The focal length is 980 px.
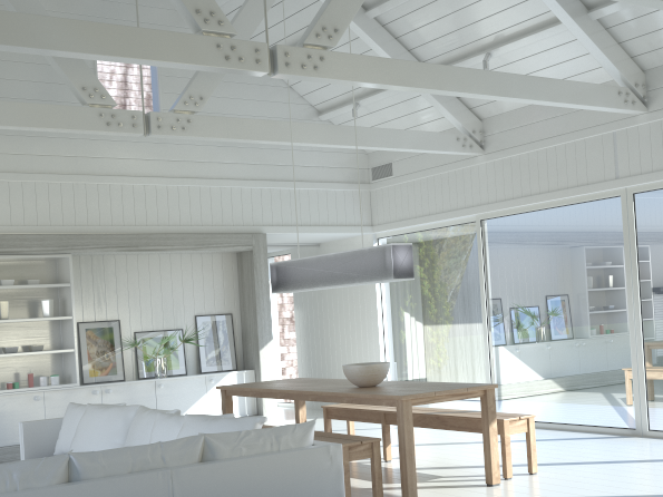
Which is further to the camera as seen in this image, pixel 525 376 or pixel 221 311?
pixel 221 311

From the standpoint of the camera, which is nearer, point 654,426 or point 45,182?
point 654,426

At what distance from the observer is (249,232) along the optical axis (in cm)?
1202

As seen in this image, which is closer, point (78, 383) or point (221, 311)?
point (78, 383)

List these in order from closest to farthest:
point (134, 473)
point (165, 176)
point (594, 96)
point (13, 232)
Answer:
point (134, 473)
point (594, 96)
point (13, 232)
point (165, 176)

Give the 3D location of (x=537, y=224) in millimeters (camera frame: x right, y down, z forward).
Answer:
(2213, -256, 10477)

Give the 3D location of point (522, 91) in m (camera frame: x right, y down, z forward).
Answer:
(1.61, -1.32, 8.33)

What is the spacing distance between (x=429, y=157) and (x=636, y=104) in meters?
3.32

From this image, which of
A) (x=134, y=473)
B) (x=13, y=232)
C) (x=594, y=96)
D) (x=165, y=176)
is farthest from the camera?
(x=165, y=176)

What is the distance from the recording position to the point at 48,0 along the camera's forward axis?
10995 millimetres

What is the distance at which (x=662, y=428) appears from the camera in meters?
9.08

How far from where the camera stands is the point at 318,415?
13552 millimetres

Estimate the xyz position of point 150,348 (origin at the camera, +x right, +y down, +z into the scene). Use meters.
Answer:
(-2.11, 1.17, 11.57)

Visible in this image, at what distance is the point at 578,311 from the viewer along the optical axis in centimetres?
998

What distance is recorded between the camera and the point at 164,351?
37.1 ft

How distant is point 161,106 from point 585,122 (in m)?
4.85

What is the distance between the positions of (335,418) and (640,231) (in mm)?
3444

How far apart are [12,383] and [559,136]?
20.8 ft

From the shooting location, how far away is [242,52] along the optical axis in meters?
6.91

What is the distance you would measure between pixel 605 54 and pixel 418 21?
2.12m

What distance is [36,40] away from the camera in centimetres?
616

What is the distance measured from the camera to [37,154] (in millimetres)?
10759

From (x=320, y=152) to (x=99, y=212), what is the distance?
3.04m
